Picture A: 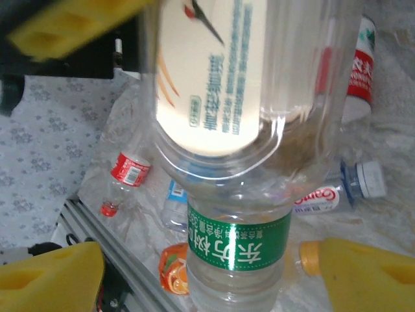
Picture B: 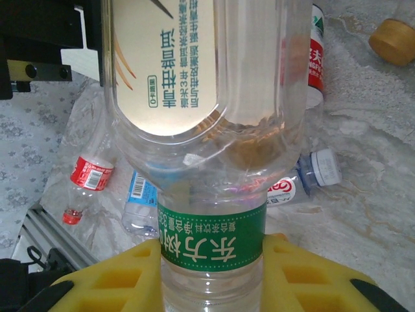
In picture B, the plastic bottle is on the left.
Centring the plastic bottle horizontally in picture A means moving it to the left.
